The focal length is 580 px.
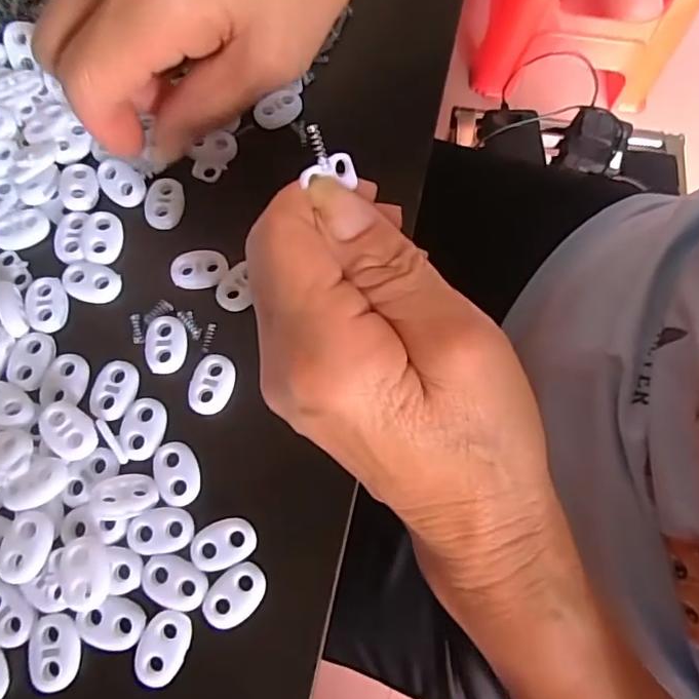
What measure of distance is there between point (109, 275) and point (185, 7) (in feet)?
0.347

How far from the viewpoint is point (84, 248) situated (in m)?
0.228

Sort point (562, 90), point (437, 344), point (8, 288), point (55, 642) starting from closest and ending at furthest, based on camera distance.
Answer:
point (437, 344) → point (55, 642) → point (8, 288) → point (562, 90)

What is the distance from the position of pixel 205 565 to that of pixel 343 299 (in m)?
0.111

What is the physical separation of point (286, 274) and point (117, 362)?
102 mm

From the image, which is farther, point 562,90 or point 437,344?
point 562,90

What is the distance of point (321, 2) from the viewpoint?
18.2 centimetres

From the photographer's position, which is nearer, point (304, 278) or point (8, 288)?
point (304, 278)

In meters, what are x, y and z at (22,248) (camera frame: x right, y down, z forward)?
(-0.135, -0.041, 0.232)

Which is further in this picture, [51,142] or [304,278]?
[51,142]

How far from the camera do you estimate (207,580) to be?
20.0cm

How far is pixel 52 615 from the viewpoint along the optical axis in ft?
0.628

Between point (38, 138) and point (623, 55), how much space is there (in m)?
1.155

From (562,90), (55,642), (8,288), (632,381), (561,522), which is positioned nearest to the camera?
(561,522)

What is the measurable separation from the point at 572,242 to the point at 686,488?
20.3 centimetres

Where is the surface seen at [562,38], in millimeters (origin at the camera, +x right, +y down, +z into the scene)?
(396, -579, 1074)

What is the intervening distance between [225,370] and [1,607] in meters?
0.107

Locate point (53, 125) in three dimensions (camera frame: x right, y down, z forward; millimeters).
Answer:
(-126, -96, 239)

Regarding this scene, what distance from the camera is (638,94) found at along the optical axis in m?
1.150

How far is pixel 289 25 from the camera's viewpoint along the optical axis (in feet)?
0.595

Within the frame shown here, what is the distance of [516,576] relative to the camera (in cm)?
16.4

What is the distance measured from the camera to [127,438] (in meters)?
0.209

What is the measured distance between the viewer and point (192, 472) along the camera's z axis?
209mm
